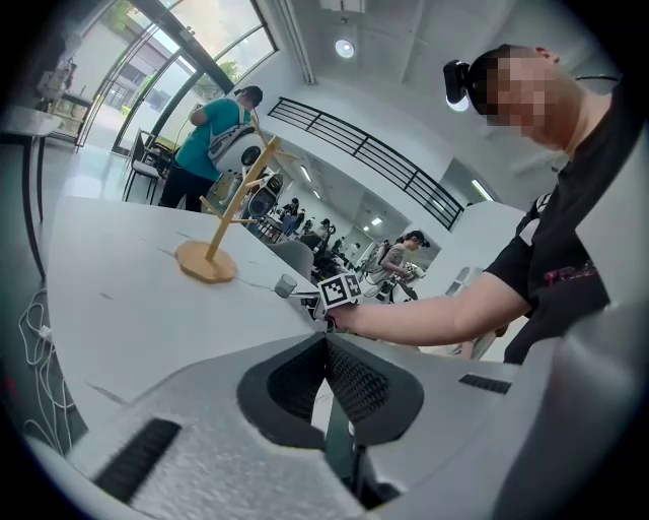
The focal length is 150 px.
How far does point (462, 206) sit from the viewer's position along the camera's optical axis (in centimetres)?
301.4

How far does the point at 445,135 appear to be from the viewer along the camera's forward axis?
2666 millimetres

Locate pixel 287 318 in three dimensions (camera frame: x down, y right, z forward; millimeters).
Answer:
(155, -95, 373)

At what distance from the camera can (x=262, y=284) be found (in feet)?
1.392

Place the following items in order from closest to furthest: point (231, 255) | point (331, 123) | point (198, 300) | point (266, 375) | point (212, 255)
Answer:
point (266, 375)
point (198, 300)
point (212, 255)
point (231, 255)
point (331, 123)

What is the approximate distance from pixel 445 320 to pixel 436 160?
446.6 centimetres

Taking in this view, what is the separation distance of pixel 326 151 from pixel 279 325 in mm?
4222

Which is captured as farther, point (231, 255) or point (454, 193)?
point (454, 193)

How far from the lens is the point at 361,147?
3.283m

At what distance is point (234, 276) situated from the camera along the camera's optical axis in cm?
36.8

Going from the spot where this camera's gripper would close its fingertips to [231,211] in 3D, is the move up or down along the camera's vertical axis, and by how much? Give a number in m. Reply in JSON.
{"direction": "up", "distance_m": 0.158}

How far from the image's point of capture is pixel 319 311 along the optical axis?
36.0 centimetres

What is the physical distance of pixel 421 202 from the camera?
323.6 cm

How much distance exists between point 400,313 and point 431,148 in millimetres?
4587

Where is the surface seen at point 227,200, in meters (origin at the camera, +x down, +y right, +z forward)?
(-1.466, -2.472, 3.402)

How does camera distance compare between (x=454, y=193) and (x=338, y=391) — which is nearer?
(x=338, y=391)

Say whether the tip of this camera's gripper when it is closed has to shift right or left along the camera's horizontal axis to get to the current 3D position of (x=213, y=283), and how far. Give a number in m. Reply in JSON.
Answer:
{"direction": "left", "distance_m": 0.255}

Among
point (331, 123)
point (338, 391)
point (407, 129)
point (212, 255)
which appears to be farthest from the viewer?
point (331, 123)

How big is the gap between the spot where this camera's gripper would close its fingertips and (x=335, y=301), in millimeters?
216

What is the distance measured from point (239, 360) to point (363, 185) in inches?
154.17

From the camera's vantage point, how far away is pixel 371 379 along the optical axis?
0.060 m

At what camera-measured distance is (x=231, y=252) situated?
1.483ft

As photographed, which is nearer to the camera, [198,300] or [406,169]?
[198,300]

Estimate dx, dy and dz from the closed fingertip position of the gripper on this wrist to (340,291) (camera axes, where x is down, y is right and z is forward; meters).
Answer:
(0.019, 0.025, 0.210)

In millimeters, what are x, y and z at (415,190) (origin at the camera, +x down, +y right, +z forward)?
(-1615, 2163, 3178)

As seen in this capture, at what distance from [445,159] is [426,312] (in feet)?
15.100

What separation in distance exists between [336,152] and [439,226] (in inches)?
123.41
